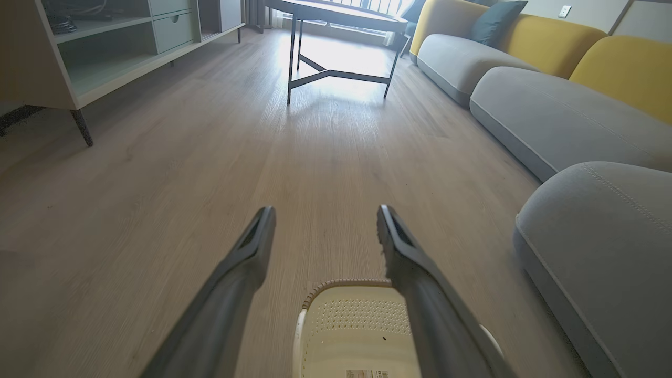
Could you check if point (377,146) is closer to the camera than 0.8 m?
No
is point (287,152) more distant from the lens than point (72,219)
Yes
Please report the distance between the lens and point (602,181).
0.506 m
From where this photo was taken, how far away is point (157,158)?
0.872 m
Does point (254,33) fall at a range of less than 1 m from the camera?
No
